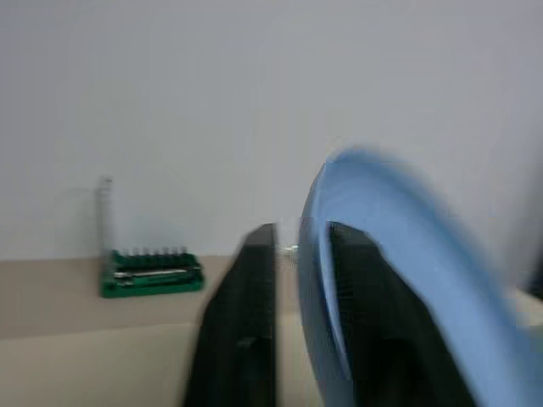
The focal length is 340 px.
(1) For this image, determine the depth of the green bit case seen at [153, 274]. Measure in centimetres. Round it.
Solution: 52 centimetres.
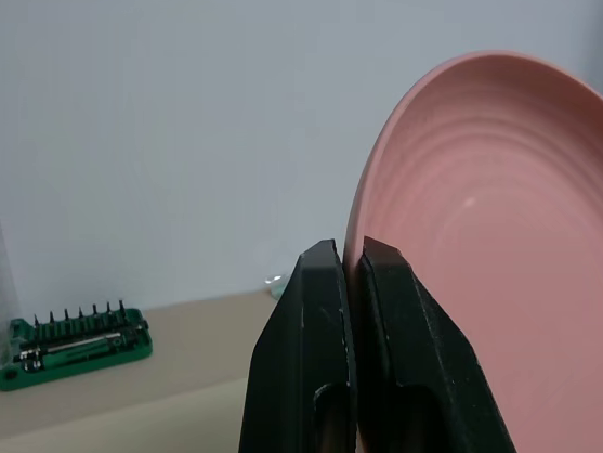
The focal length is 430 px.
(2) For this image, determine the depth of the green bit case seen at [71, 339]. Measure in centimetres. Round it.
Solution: 50 centimetres.
